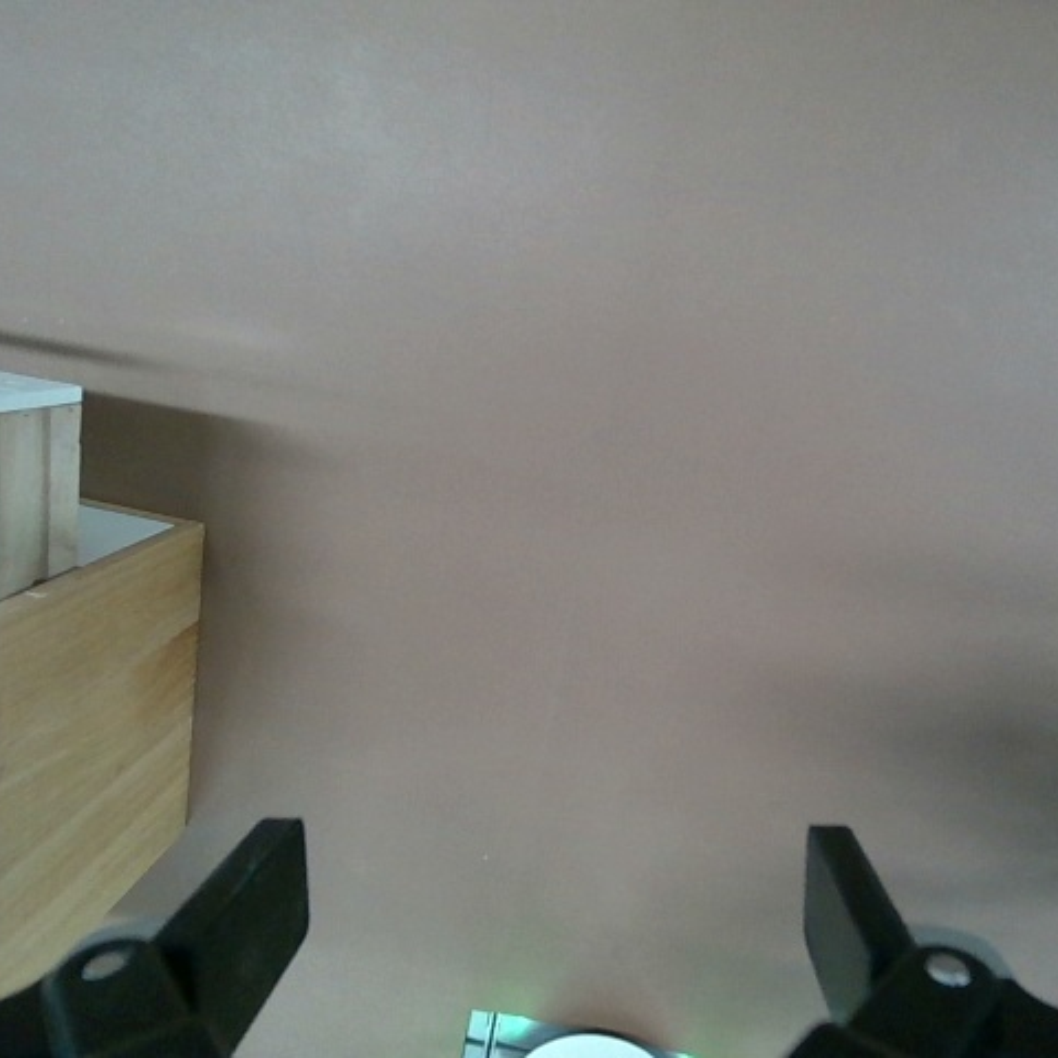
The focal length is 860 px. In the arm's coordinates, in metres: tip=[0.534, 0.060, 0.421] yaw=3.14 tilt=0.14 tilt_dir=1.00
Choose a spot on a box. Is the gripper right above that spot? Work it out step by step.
Box: at (54, 693)
Spot straight below the gripper: (644, 478)
Gap right in the picture ≈ -0.324 m
Gap up in the picture ≈ -0.096 m
Picture right, in the arm's axes = (cos(yaw), sin(yaw)) = (cos(3.14), sin(3.14)) = (-1.000, 0.002)
Picture up, in the arm's axes = (-sin(yaw), cos(yaw)) = (-0.002, -1.000)
Move = gap right · picture right + gap up · picture up = -0.324 · (-1.000, 0.002) + (-0.096) · (-0.002, -1.000) = (0.324, 0.095) m
Target = tip + move = (0.534, 0.060) + (0.324, 0.095) = (0.858, 0.155) m
Distance to move = √(0.324² + 0.095²) = 0.338 m
Lined up (within 0.02 m)? 0.338 ≥ 0.02, so no
